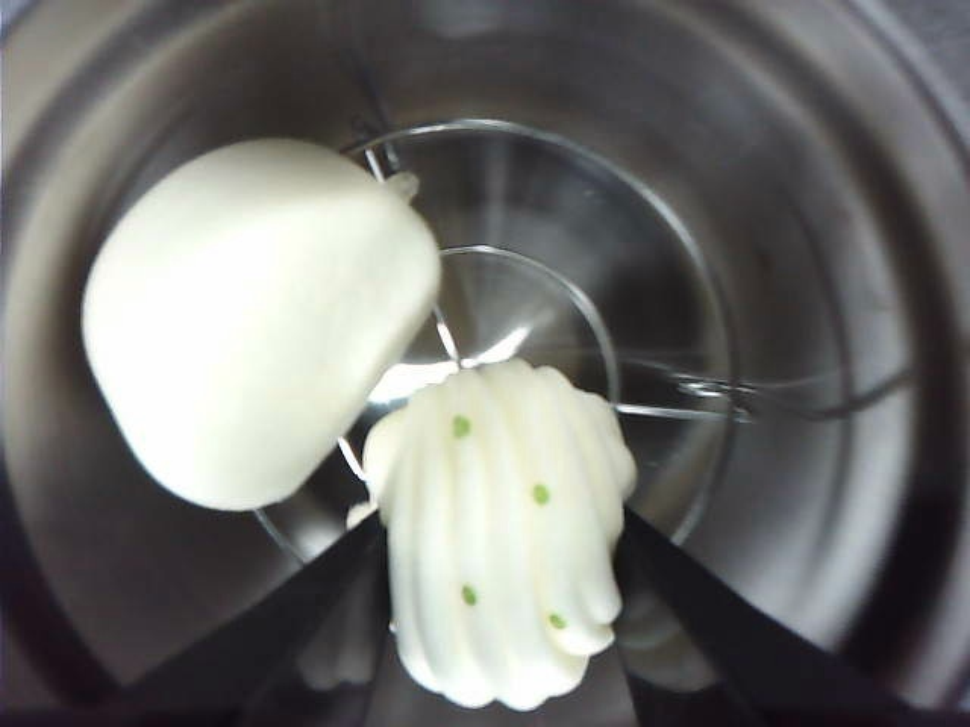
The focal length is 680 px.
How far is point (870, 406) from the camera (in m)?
0.138
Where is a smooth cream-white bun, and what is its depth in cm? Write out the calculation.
Location: (261, 287)
Edges: (138, 457), (351, 163)
Size in pixels = sqrt((351 - 138)^2 + (457 - 163)^2) = 363 px
Actual size ≈ 5.9 cm
Distance = focal length * actual size / size in pixels = 680 * 5.9 / 363 = 11.1 cm
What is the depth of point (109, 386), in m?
0.109
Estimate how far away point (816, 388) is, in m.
0.146
